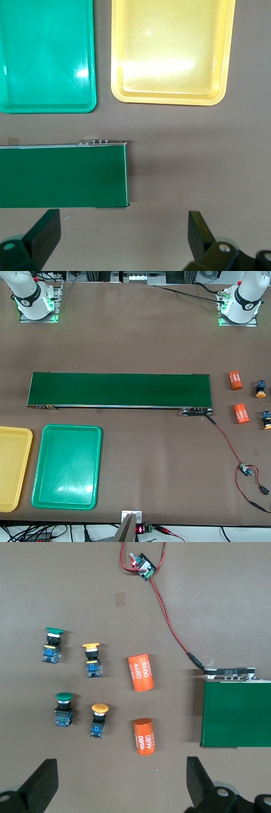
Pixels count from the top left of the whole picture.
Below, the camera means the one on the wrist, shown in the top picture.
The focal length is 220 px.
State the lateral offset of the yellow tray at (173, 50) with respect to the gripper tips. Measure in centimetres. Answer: 9.1 cm right.
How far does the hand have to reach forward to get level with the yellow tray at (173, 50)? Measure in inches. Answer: About 14.7 in.
